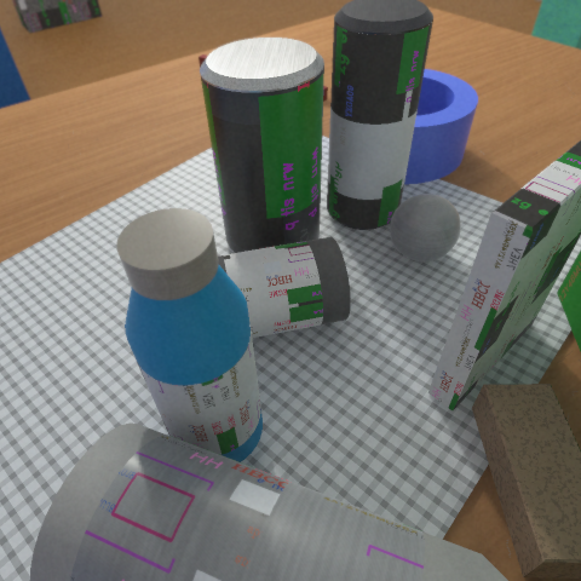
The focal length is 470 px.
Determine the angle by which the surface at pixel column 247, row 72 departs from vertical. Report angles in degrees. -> 90
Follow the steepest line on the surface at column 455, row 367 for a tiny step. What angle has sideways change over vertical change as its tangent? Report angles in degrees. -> 0
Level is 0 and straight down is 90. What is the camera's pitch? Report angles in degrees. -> 46
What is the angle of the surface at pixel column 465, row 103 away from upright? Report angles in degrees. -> 90
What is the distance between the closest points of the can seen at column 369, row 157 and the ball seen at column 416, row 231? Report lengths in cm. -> 1
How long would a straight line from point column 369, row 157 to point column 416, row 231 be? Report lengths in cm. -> 5
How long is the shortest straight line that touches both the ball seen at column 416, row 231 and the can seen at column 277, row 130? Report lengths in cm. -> 5
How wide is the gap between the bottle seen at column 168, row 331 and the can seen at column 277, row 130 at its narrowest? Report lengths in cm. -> 9
